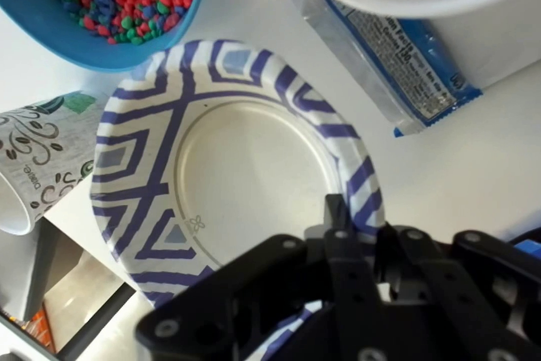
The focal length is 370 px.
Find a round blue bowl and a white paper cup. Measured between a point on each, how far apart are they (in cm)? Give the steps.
Round blue bowl: at (41, 16), depth ≈ 22.8 cm
White paper cup: at (25, 148), depth ≈ 25.3 cm
Gap in the image plane ≈ 8.4 cm
Depth gap = 25.3 - 22.8 = 2.5 cm
Straight-line distance = sqrt(gap in the image plane^2 + depth gap^2) = sqrt(8.4^2 + 2.5^2) = 8.8 cm
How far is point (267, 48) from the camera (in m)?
0.233
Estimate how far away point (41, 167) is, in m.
0.256
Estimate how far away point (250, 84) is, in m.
0.162
